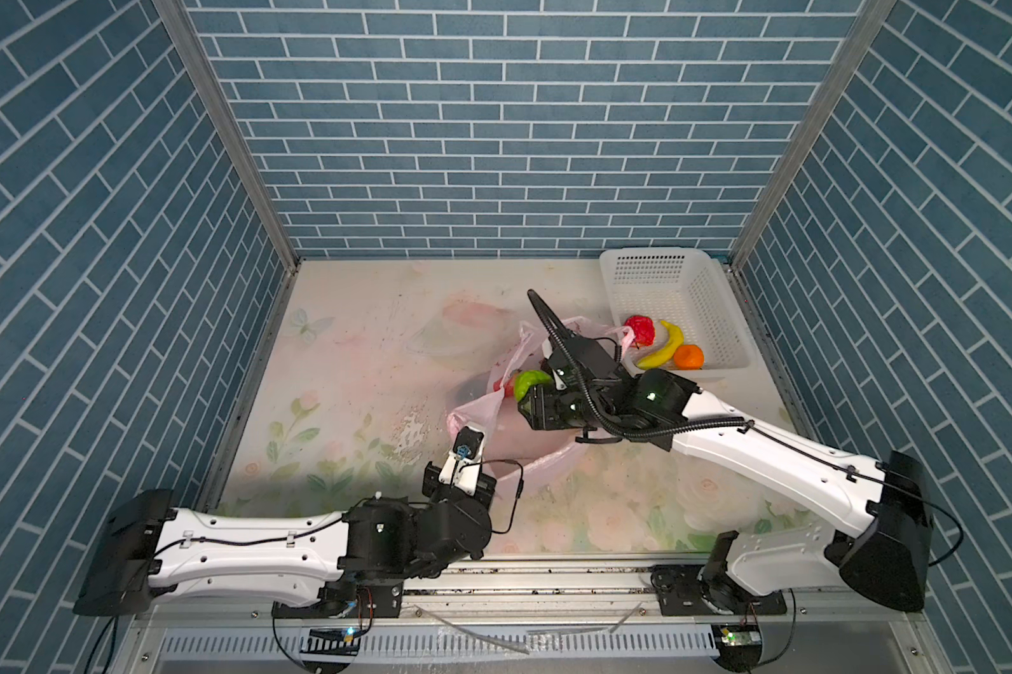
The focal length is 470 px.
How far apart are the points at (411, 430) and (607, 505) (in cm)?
39.8
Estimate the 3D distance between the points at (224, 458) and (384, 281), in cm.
52.6
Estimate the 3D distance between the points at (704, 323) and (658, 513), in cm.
45.4
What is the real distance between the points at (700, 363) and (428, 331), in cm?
60.3
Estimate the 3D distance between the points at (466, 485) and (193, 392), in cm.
59.3
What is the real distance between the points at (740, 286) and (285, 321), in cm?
117.2
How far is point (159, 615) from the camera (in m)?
0.736
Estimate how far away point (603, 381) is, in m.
0.566
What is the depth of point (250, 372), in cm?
107.8
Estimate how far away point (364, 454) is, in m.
0.901
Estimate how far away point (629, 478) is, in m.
0.880
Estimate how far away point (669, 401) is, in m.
0.528
